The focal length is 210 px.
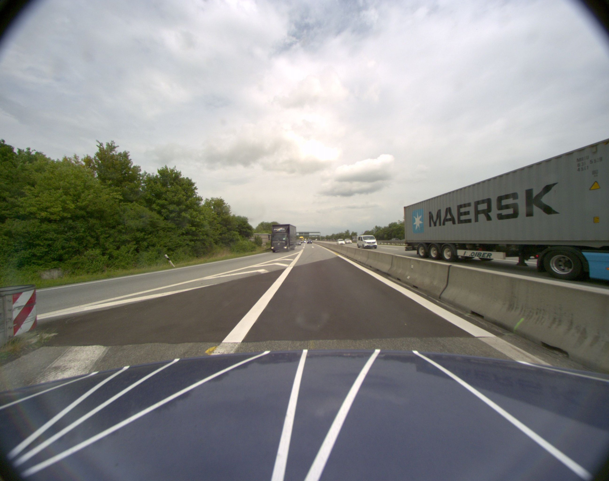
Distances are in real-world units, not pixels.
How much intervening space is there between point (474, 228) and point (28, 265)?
23.5 metres

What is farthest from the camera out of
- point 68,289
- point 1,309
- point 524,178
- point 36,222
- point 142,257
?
point 142,257

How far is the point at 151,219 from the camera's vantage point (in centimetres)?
1735

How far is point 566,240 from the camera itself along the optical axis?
7101mm

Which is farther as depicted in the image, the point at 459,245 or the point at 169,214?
the point at 169,214

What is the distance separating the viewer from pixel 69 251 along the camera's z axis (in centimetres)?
1307

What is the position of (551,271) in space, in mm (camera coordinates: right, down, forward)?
(8065, 938, 7024)

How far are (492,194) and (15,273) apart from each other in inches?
912

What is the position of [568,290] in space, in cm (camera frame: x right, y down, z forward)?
(744, 134, 605)

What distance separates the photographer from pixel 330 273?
9887 millimetres

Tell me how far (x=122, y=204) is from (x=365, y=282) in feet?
66.0

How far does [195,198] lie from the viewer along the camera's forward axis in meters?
22.4

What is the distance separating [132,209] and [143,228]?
176 cm

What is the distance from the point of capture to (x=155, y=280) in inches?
410

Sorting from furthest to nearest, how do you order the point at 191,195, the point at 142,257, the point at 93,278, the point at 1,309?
the point at 191,195, the point at 142,257, the point at 93,278, the point at 1,309

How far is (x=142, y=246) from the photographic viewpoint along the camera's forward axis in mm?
16783

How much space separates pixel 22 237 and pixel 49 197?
268 centimetres

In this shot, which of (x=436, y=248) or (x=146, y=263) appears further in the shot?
(x=146, y=263)

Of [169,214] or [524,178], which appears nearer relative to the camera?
[524,178]

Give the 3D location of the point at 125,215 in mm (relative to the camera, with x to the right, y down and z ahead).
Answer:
(-13384, -2077, 15902)

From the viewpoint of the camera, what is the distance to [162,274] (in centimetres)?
1285

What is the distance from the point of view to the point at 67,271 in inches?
507

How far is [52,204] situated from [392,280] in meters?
19.0
